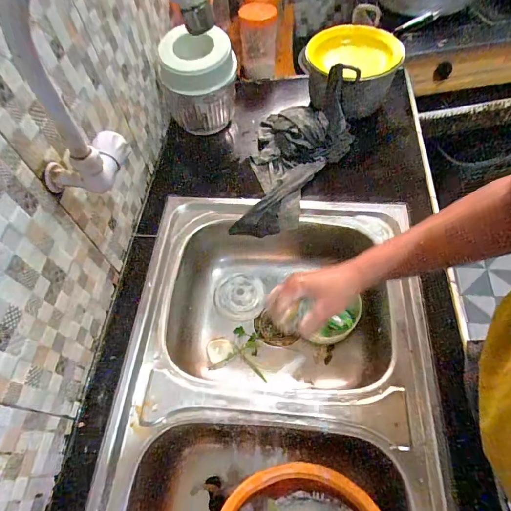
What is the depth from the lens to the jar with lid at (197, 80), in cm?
78.7
